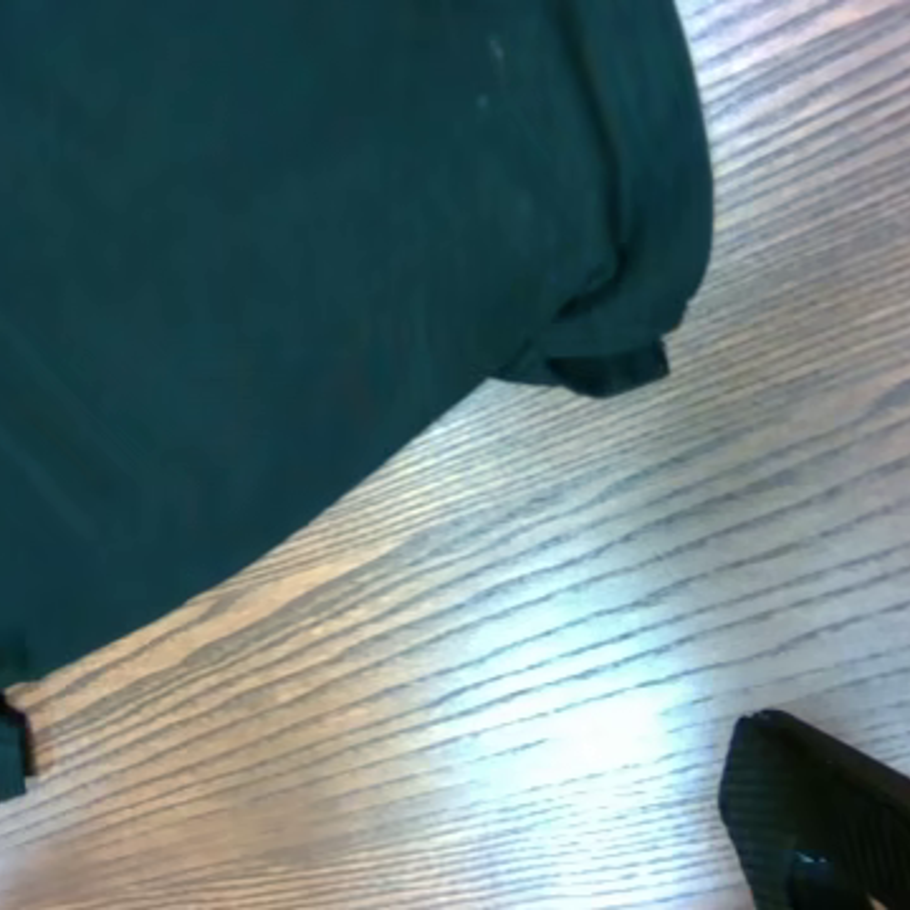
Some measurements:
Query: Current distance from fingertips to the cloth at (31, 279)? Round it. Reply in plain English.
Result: The distance separating the cloth from the fingertips is 0.25 m.
